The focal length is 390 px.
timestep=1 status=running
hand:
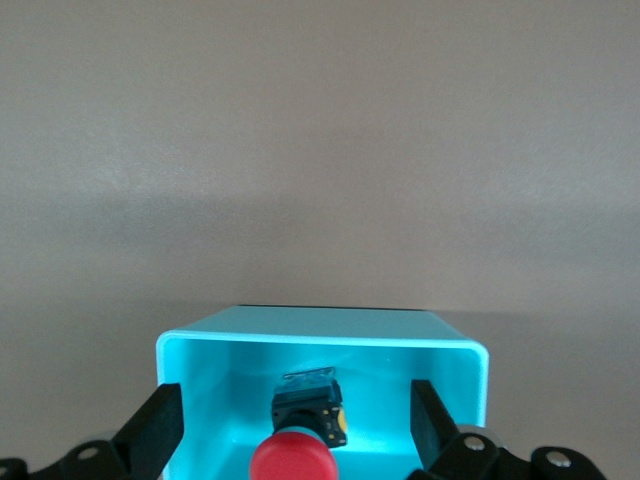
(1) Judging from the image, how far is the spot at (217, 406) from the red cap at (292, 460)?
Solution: 8.4 cm.
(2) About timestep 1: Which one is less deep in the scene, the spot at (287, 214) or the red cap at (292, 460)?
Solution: The red cap at (292, 460).
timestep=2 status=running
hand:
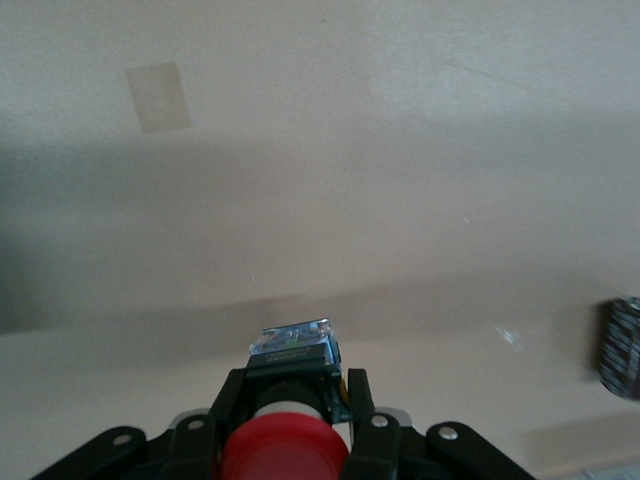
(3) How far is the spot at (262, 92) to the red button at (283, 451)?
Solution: 15.5 cm.
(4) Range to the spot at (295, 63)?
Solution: 18.5 cm.
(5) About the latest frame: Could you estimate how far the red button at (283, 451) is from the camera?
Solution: 10.2 cm.
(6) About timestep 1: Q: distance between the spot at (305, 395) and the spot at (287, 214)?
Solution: 10.2 cm.
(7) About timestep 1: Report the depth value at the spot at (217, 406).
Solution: 22.7 cm.
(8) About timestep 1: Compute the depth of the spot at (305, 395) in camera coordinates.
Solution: 20.6 cm.
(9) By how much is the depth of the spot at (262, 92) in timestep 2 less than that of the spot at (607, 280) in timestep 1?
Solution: 3.4 cm.
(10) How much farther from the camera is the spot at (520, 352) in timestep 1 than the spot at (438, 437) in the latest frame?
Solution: 12.2 cm.
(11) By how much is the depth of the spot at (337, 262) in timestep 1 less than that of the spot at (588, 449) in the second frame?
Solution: 6.0 cm.
